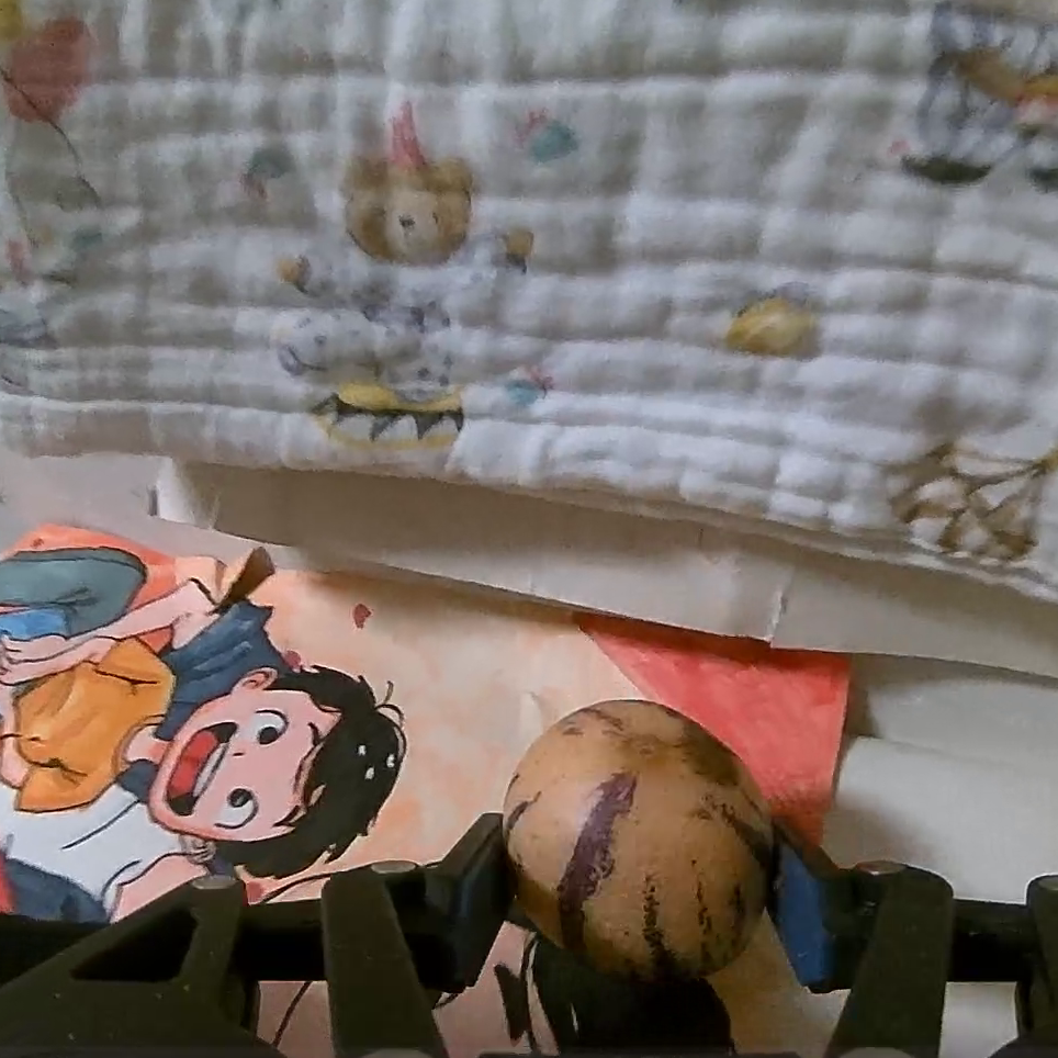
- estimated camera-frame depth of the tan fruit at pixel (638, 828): 0.116 metres
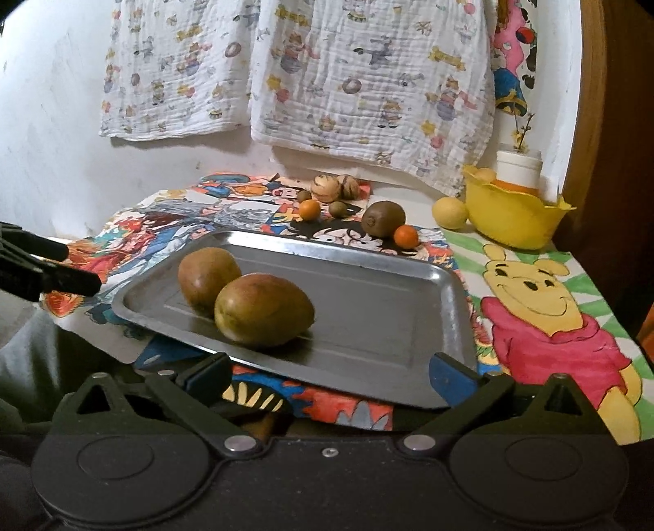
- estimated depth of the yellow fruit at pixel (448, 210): 0.468 metres
